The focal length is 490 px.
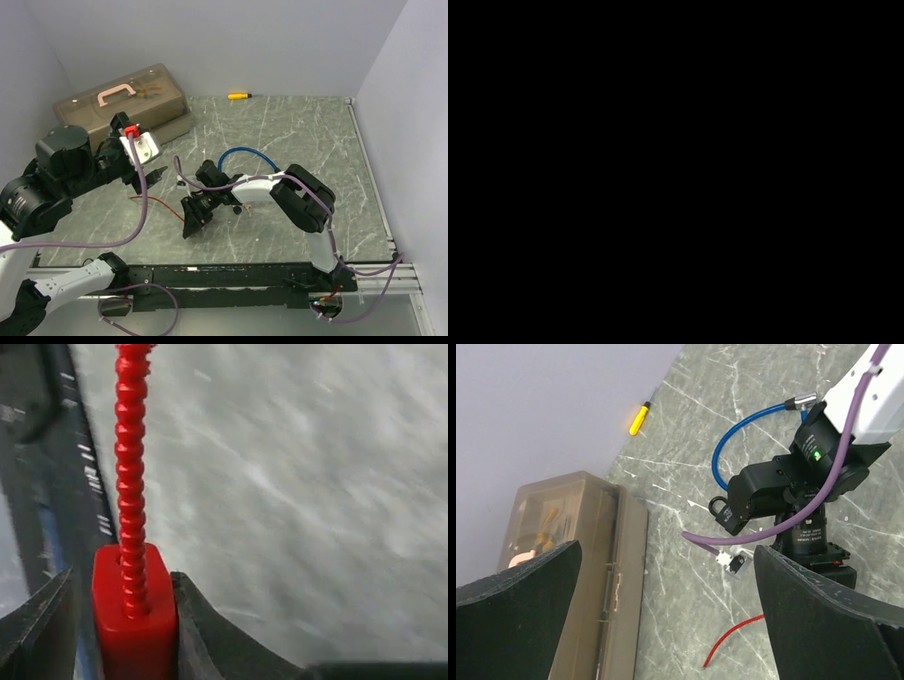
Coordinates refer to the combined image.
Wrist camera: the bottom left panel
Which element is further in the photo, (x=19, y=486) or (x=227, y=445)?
(x=19, y=486)

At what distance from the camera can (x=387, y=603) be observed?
14.3cm

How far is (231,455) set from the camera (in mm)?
175

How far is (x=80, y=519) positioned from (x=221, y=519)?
0.106 metres

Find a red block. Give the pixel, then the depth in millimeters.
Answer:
(136, 629), 110 millimeters

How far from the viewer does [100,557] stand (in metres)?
0.126

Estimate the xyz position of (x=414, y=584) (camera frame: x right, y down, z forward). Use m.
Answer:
(0.048, 0.019, 0.137)

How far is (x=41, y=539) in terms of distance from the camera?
29.0 cm

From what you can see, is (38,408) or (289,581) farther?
(38,408)

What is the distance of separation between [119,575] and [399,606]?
0.076 metres

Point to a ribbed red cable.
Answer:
[134,420]

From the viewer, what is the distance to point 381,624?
145mm

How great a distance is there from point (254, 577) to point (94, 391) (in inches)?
4.81

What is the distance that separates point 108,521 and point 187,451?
0.232ft

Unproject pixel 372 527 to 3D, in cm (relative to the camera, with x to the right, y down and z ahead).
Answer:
(3.9, 0.4, 14.2)

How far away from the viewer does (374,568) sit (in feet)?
0.472

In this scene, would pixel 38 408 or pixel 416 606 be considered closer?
pixel 416 606

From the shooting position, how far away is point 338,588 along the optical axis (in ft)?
0.503

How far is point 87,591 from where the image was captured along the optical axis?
0.265 meters
